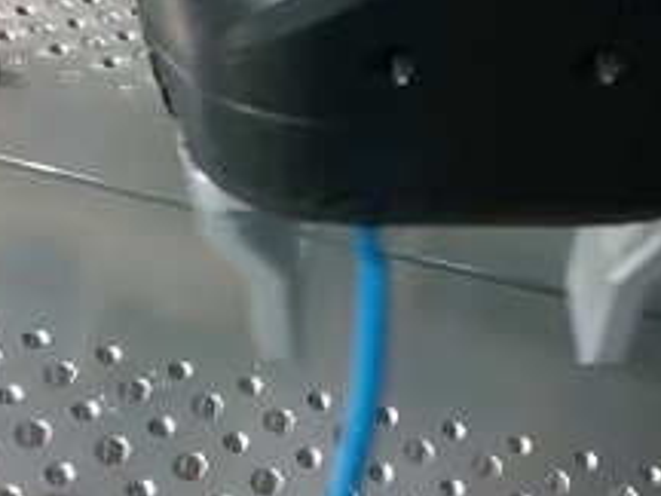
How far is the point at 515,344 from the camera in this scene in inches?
11.67

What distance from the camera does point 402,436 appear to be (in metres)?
0.261

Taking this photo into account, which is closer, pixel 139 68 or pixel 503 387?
pixel 503 387

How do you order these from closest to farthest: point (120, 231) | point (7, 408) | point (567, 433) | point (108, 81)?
point (7, 408)
point (567, 433)
point (120, 231)
point (108, 81)

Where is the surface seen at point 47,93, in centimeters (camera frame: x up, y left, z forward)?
(5.5, 10.2, 34.3)

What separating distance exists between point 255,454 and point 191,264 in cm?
7.2

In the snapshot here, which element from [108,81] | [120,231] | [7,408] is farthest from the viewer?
[108,81]

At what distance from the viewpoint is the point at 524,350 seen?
29.5cm

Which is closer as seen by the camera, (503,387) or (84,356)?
(84,356)

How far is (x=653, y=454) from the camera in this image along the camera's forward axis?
0.274 metres

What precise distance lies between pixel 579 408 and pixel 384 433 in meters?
0.065

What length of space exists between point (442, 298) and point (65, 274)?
0.388 ft

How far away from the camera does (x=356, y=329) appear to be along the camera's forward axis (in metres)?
0.288

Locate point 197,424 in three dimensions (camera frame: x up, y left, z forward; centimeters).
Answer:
(-4.8, 3.6, 25.1)

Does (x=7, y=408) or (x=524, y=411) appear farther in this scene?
(x=524, y=411)

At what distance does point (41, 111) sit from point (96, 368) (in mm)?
117

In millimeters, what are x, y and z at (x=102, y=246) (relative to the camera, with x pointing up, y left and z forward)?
(0, 71, 293)

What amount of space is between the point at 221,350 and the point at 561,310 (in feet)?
0.385

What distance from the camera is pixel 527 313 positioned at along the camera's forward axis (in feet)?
1.009

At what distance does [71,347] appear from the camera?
0.262 m

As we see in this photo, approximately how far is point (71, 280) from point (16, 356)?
32mm

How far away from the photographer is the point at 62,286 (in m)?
0.278

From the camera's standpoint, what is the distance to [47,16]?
37.9cm
